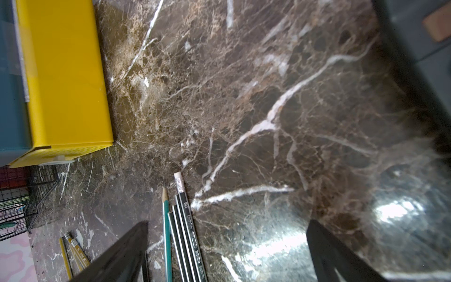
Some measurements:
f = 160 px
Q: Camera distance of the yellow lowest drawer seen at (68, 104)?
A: 18.0cm.
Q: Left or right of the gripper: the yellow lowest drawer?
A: Left.
